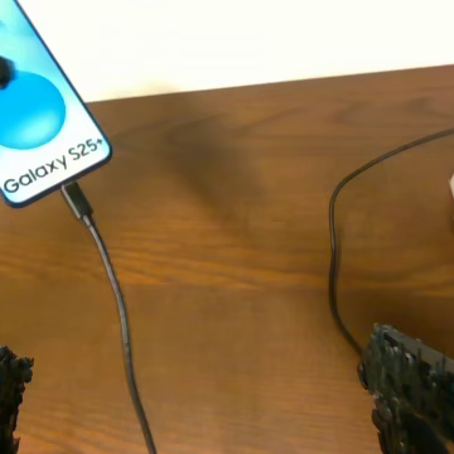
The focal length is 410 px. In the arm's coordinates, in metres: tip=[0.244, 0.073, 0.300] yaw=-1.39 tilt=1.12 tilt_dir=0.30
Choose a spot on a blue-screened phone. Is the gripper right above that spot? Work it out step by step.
Blue-screened phone: at (35, 136)
Where the gripper would land: below the image
Error right in the image ~ -0.100 m
Error up in the image ~ 0.166 m
Image right, in the arm's axes = (cos(yaw), sin(yaw)) = (cos(-1.39), sin(-1.39)) = (0.180, -0.984)
Image up, in the arm's axes = (-sin(yaw), cos(yaw)) = (0.984, 0.180)
Move = error right * image right + error up * image up = -0.100 * (0.180, -0.984) + 0.166 * (0.984, 0.180) = (0.145, 0.128) m
Goal = tip + move = (0.244, 0.073) + (0.145, 0.128) = (0.389, 0.201) m
Distance to move = sqrt(0.145**2 + 0.128**2) = 0.193 m
Lined up (within 0.02 m)? 0.193 >= 0.02, so no
